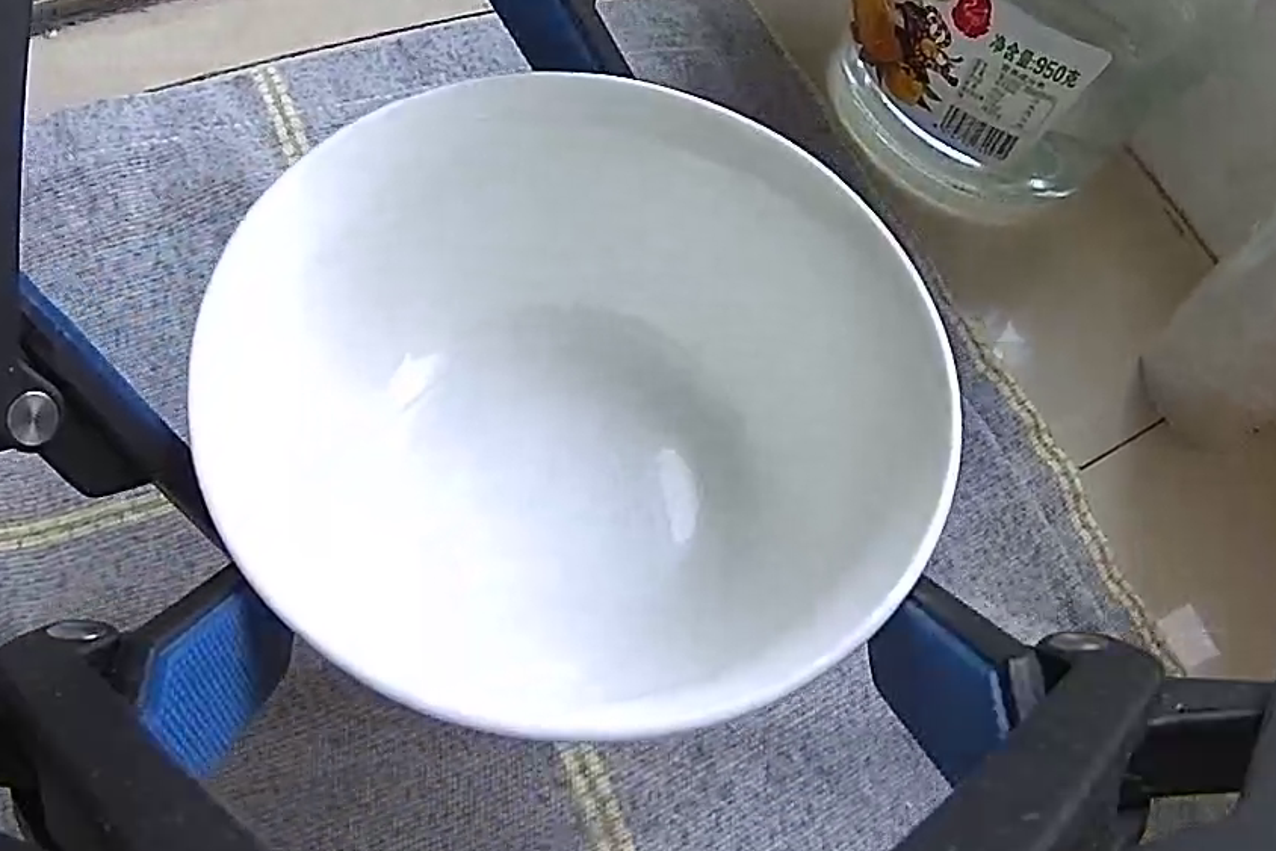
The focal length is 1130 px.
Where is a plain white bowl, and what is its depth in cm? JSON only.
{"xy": [575, 407], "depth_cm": 17.1}
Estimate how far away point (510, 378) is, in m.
0.171
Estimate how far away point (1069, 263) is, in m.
0.326
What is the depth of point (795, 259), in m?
0.165
